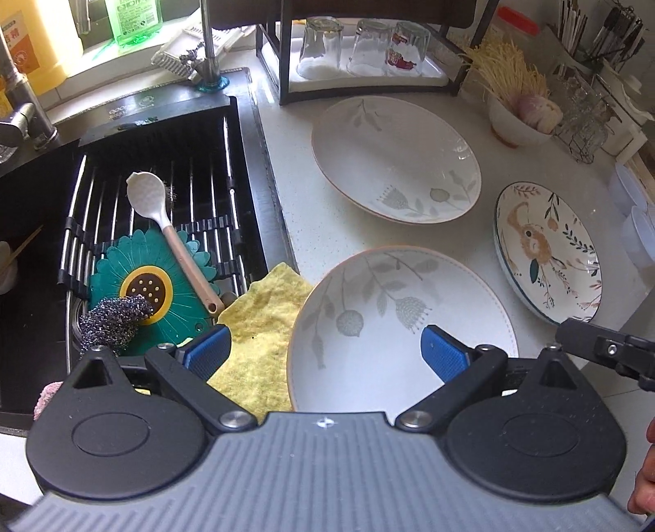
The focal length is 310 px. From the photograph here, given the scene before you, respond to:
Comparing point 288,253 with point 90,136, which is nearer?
point 288,253

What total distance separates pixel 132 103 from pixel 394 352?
46.5 centimetres

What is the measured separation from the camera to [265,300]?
0.807 ft

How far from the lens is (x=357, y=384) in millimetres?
216

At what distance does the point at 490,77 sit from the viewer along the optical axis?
1.027ft

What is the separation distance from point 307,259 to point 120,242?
10.00 inches

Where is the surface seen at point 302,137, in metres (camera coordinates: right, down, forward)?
(-0.028, -0.136, 0.329)

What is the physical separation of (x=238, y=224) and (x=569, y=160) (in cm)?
56.7

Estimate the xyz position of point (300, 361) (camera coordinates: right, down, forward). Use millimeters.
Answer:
(-18, 70, 197)

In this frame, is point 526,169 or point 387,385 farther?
point 526,169

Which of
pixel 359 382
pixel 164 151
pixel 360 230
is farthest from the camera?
pixel 164 151

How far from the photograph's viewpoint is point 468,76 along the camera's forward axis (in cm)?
38.1

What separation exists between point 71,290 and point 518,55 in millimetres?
647

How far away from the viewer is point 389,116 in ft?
1.11

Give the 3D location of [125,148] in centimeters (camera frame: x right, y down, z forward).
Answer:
(-27.6, -14.9, 33.6)

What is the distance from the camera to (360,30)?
341mm

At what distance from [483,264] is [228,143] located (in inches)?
12.33

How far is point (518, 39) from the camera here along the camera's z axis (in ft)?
1.25

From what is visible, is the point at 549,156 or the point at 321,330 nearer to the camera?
the point at 321,330

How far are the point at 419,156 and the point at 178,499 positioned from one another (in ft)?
1.19

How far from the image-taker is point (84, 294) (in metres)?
0.27

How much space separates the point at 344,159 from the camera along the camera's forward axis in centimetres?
30.9

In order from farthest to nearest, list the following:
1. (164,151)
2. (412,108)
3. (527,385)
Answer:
(164,151), (412,108), (527,385)
